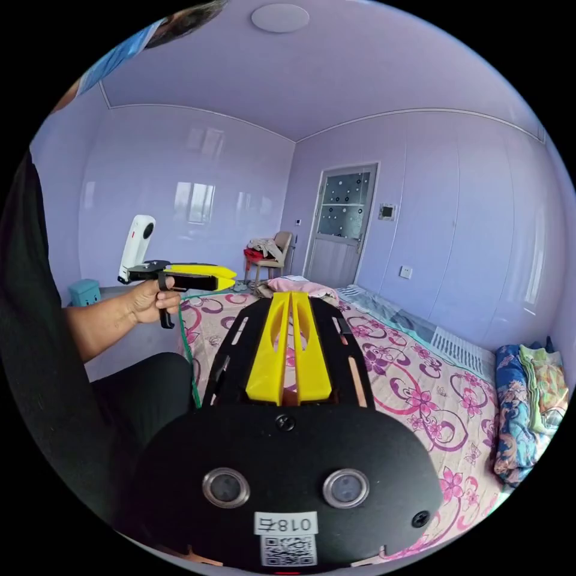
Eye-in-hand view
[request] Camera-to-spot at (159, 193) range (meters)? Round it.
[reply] 1.6 metres
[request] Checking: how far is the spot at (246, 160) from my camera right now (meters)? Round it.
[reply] 2.1 metres
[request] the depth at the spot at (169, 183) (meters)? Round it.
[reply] 1.6 metres
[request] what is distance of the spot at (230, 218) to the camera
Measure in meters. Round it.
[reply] 2.3 metres
